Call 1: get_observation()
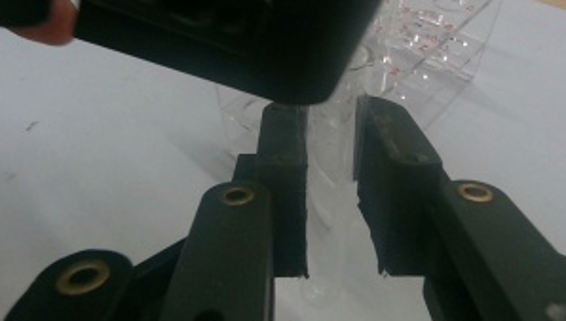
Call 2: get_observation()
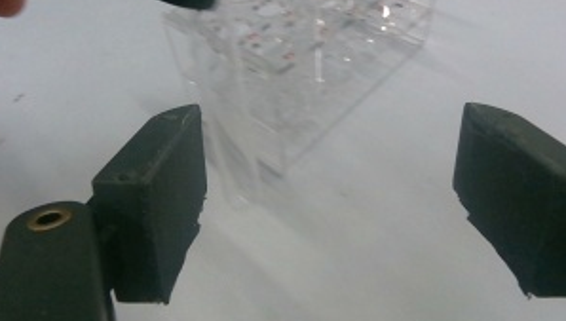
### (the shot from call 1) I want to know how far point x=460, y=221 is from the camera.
The camera is separated from point x=460, y=221 by 6.5 cm.

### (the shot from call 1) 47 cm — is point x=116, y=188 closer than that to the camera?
yep

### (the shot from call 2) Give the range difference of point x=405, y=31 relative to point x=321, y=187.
How much farther point x=405, y=31 is than point x=321, y=187 from the camera: 7.6 cm.

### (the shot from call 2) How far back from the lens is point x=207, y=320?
The photo places point x=207, y=320 at a depth of 18.4 cm.

